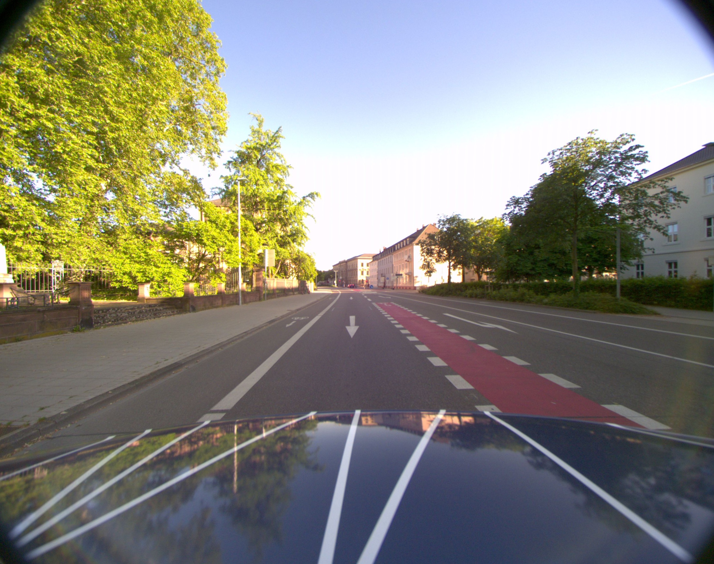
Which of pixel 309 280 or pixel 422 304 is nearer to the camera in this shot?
pixel 422 304

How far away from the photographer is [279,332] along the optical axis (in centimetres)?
872

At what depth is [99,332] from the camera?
7.93m

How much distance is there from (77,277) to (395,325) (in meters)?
34.2

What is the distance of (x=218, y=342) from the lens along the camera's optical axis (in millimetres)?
7074

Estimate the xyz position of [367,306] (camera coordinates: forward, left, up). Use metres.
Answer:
(17.92, -0.62, -1.53)

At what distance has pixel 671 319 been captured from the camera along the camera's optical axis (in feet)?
37.4

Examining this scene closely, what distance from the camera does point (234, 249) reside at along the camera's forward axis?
15.7 metres

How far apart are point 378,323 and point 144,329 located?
8.38 metres

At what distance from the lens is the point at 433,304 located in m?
18.0

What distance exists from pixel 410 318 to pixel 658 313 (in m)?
12.3

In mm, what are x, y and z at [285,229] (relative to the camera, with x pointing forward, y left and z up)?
(30927, 8967, 6857)

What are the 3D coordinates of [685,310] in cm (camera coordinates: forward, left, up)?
(1392, -1818, -141)

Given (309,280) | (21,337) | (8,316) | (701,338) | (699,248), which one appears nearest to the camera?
(21,337)

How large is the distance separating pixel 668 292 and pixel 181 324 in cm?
2546

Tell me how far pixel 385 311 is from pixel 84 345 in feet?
37.8

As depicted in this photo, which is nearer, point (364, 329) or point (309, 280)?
point (364, 329)

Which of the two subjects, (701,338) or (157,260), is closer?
(701,338)

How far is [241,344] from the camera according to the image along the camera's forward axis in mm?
7182

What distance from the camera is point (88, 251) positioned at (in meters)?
22.7

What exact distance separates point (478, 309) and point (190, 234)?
17.9 m

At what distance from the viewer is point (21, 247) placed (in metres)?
15.2

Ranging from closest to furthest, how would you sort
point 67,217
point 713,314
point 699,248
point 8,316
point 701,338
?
point 8,316 → point 701,338 → point 713,314 → point 67,217 → point 699,248
